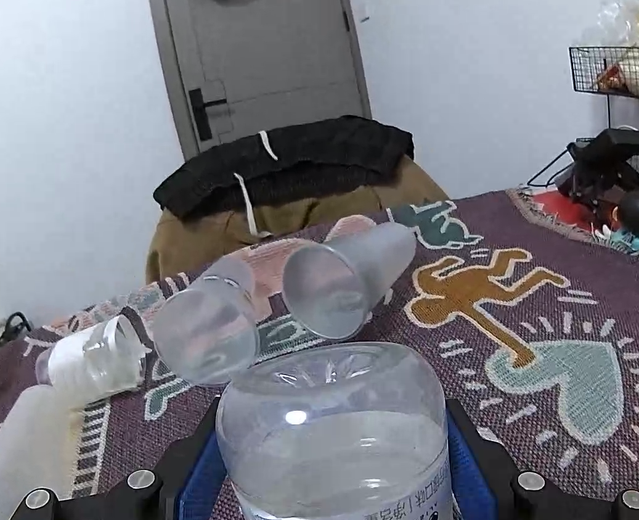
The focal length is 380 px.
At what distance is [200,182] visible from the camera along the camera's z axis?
661 mm

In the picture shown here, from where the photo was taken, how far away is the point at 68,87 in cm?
125.6

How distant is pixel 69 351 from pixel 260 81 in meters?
1.539

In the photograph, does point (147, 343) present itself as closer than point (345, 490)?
No

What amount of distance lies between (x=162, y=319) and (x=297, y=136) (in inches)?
20.28

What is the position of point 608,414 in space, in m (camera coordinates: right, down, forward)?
(0.189, 0.094, 0.179)

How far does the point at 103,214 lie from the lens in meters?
1.486

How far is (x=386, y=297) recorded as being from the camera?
1.228 ft

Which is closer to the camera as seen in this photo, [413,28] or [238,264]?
[238,264]

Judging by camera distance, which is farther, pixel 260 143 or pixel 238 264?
pixel 260 143

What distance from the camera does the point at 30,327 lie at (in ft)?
4.777

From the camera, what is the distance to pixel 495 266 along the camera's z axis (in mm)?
388

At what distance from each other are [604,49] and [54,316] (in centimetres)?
219.5

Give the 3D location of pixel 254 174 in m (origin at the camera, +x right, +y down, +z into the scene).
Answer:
(-0.120, -0.159, 0.683)

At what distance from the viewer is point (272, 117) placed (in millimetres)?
1617

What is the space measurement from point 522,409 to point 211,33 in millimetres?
1723

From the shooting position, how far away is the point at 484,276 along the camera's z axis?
1.222 feet

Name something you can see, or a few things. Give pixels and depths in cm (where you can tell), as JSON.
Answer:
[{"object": "wire rack", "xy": [638, 73]}, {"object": "white label", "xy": [94, 364], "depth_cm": 28.0}, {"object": "frosted cup", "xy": [347, 274], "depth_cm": 29.7}, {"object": "black jacket", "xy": [288, 163], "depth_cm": 68.3}]
